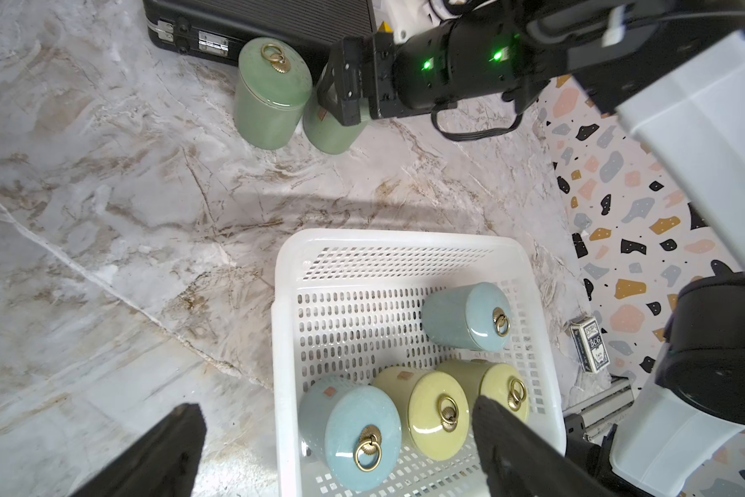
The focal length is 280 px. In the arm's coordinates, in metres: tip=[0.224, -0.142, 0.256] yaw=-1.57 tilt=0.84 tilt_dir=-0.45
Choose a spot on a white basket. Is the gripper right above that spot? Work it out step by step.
White basket: pixel (285, 343)
Spot straight below the gripper: (242, 363)
Error right in the image ≈ 0.018 m
Error up in the image ≈ 0.020 m
Image right, in the arm's axes = (cos(yaw), sin(yaw)) = (cos(-1.57), sin(-1.57)) = (0.001, -1.000)
Image up, in the arm's axes = (-sin(yaw), cos(yaw)) = (1.000, 0.001)
Move = error right * image right + error up * image up = 0.018 * (0.001, -1.000) + 0.020 * (1.000, 0.001) = (0.020, -0.018) m
New position = tip + move = (0.224, -0.142) + (0.020, -0.018) = (0.244, -0.160) m
Length of the move = sqrt(0.020^2 + (-0.018)^2) = 0.027 m
Lined up (within 0.02 m)? 0.027 >= 0.02, so no
